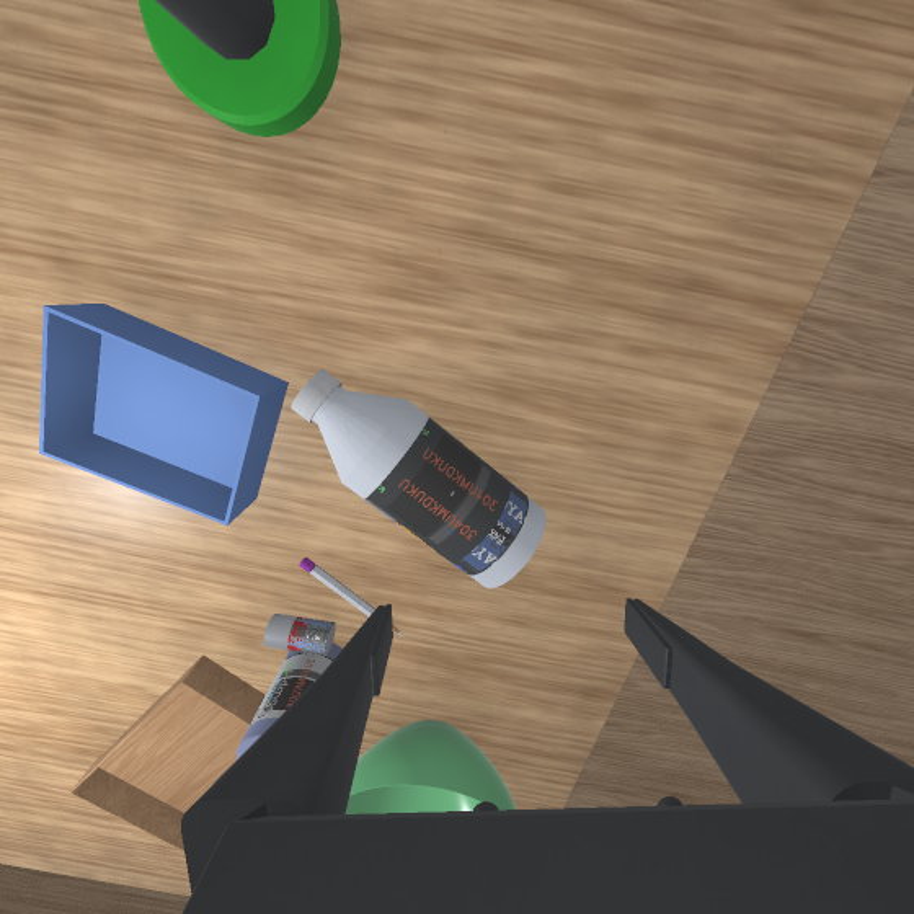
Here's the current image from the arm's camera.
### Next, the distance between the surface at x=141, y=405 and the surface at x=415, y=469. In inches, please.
8.2

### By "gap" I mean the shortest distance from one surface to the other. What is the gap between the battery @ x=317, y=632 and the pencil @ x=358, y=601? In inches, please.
1.0

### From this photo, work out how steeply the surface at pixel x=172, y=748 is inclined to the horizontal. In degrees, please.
0

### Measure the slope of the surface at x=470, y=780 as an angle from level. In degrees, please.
79

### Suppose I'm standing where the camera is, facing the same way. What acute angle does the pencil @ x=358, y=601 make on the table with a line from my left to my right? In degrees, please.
44

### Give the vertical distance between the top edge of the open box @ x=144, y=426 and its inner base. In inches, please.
1.4

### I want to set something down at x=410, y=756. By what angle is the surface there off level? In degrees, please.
70

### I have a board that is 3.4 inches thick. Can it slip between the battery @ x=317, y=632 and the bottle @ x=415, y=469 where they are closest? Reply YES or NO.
YES

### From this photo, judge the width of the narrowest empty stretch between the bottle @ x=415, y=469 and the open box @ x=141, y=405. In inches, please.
0.7

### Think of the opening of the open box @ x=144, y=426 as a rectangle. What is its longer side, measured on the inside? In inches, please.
4.6

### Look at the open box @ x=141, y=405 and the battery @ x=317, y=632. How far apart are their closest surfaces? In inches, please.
4.1

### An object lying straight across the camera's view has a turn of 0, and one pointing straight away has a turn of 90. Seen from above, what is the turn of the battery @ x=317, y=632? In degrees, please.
8

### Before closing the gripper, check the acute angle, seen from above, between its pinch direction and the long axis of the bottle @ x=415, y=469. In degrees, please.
41

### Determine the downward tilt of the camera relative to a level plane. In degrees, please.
68

